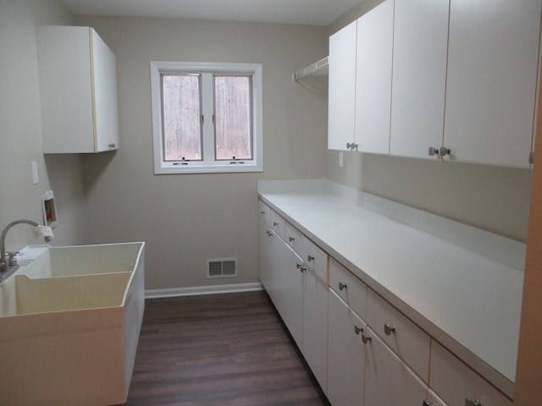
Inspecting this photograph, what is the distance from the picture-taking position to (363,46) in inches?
94.9

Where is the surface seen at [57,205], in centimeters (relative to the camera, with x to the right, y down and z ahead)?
(-145, 2, 305)

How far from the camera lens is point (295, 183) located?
4.12m

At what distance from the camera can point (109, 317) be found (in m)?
1.51

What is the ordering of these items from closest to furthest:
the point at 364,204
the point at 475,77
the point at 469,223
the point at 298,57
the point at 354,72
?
the point at 475,77 < the point at 469,223 < the point at 354,72 < the point at 364,204 < the point at 298,57

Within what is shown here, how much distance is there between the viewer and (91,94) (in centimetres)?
274

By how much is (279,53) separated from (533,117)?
2.99 m

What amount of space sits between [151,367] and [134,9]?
2632 millimetres

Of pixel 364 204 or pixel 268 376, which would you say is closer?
pixel 268 376

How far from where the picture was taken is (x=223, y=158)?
4141mm

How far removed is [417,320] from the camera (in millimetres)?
1320

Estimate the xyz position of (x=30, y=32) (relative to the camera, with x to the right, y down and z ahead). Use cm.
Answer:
(-136, -97, 254)

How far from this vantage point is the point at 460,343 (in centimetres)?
112

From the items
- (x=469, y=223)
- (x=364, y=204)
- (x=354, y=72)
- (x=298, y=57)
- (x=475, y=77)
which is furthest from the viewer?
(x=298, y=57)

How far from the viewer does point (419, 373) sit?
134cm

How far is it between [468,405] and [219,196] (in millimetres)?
3135

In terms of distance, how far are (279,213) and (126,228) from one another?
1521mm

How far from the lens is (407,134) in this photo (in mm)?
1956

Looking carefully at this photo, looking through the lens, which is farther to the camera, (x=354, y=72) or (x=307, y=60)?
(x=307, y=60)

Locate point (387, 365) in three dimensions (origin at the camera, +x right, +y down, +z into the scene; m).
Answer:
(0.40, 0.56, 1.55)

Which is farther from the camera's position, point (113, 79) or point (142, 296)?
point (113, 79)

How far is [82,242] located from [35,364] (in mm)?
2348

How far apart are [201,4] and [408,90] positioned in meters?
2.03
